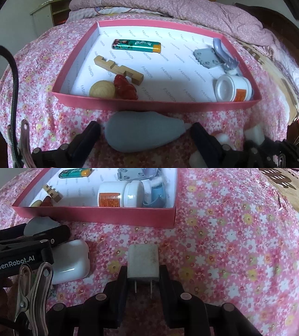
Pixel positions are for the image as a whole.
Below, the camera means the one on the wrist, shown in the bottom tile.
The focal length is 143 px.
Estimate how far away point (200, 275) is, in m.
0.118
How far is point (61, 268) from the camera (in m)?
0.116
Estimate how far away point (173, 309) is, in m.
0.068
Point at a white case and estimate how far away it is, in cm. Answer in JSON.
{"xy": [71, 261], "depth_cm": 12.0}
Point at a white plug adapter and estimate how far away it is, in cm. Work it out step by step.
Location: (143, 261)
Opposite edges: (126, 270), (159, 271)
Apparent span = sqrt((159 - 126)^2 + (271 - 270)^2) = 33 px
True span ≈ 2.5 cm
Distance from the camera = focal length * true span / apparent span = 143 * 2.5 / 33 = 10.8 cm
